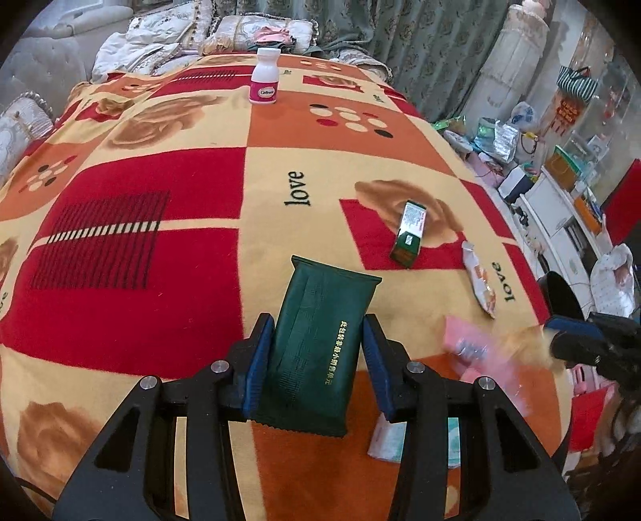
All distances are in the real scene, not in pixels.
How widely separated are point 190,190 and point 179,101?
28.4 cm

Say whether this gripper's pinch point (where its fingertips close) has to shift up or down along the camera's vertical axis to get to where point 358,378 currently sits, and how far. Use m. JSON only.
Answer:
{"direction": "down", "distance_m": 0.046}

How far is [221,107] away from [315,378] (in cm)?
41.8

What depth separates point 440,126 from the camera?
1778 millimetres

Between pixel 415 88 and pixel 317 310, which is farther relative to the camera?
pixel 415 88

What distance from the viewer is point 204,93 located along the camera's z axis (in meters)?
0.370

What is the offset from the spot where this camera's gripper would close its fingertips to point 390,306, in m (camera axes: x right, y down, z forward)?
(0.060, 0.002, 0.064)

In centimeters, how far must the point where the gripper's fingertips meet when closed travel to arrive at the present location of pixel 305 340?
2.1

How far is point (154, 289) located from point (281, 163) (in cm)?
19.3

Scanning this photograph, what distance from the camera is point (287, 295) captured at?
12.3 cm

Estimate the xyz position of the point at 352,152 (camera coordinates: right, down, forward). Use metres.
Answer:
(0.049, -0.150, 0.315)

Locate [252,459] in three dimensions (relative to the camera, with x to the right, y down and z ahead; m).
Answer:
(-0.040, 0.121, 0.112)

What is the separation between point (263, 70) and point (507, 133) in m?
2.107

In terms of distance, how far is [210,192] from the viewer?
8.82 inches

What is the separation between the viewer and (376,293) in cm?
19.8

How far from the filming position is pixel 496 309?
0.218m

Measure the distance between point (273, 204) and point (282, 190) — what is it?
24 millimetres

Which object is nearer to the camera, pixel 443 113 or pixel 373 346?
pixel 373 346

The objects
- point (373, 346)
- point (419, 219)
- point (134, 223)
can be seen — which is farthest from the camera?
point (419, 219)

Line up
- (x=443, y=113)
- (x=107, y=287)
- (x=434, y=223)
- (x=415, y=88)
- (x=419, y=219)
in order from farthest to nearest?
(x=443, y=113) > (x=415, y=88) > (x=434, y=223) > (x=419, y=219) > (x=107, y=287)

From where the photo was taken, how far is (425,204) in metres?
0.287

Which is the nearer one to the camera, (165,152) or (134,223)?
(134,223)

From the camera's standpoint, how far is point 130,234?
0.177 m

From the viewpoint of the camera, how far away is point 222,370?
0.248 ft

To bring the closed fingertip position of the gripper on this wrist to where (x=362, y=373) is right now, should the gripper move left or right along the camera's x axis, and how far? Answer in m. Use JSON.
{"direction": "right", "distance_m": 0.032}

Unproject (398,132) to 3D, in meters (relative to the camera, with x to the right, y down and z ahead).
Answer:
(0.156, -0.248, 0.407)

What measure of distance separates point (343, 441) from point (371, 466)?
0.029 metres
